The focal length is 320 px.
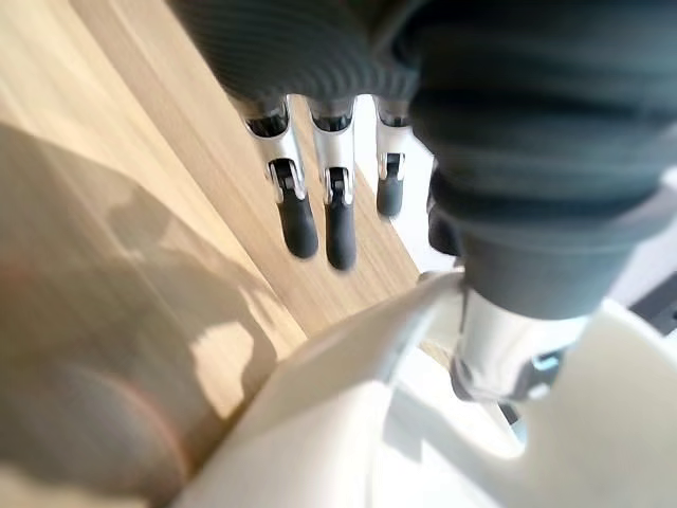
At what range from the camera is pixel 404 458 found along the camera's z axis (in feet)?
0.47

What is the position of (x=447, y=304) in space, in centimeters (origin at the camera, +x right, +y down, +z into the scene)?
(2.0, 0.8, 6.3)

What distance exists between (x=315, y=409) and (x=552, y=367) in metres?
0.05

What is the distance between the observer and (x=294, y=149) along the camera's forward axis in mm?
133

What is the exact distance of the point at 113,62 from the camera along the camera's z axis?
0.15 m

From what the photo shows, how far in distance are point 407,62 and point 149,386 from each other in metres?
0.07

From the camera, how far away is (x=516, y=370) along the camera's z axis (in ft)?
0.21

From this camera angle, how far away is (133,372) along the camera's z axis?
60 millimetres

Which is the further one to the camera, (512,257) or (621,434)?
(621,434)

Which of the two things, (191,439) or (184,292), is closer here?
(191,439)

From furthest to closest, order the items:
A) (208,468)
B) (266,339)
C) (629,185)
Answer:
(266,339) → (208,468) → (629,185)

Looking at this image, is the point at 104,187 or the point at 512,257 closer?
the point at 512,257

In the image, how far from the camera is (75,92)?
0.12 meters

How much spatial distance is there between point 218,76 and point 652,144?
0.241 feet

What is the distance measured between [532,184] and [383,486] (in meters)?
0.14

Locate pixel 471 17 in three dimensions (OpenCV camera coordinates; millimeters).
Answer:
(14, -28, 37)

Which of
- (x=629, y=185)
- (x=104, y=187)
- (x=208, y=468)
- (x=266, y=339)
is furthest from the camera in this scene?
(x=266, y=339)

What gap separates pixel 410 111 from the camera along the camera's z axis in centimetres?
4.8

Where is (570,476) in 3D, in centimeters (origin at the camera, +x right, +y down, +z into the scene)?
(9.5, 9.1, 13.6)

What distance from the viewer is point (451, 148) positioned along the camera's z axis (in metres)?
0.04

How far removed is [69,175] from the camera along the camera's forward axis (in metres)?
0.10

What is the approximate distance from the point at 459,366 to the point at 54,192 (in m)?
0.12
